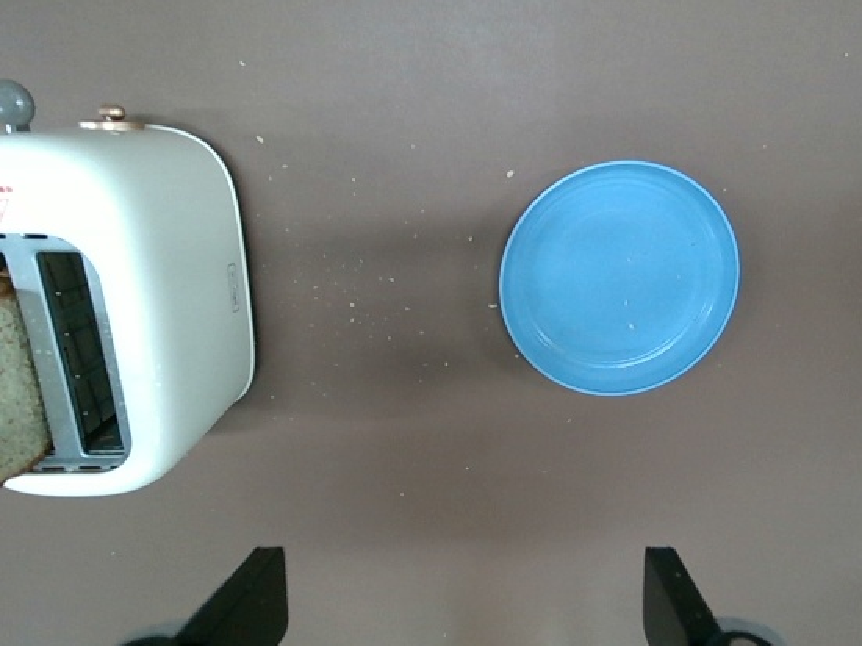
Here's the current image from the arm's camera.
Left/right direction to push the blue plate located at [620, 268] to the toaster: left.
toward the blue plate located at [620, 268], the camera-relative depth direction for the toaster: farther
